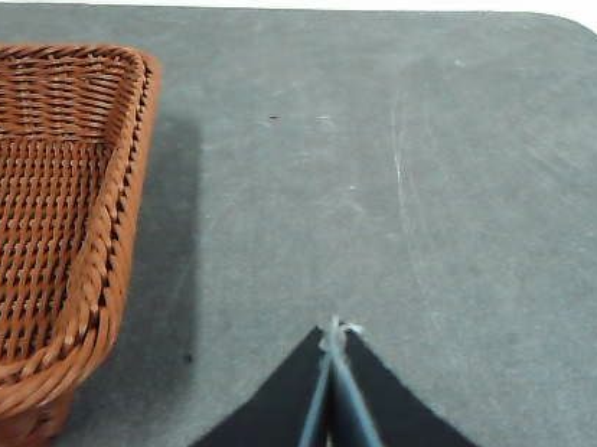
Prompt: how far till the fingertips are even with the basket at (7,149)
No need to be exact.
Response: 0.27 meters

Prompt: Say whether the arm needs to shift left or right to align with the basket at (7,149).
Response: Left

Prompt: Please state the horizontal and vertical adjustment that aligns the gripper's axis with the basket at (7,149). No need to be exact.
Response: 0.20 meters to the left and 0.03 meters down

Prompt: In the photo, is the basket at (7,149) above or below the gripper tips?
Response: Above

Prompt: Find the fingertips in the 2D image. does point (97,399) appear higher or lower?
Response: Lower

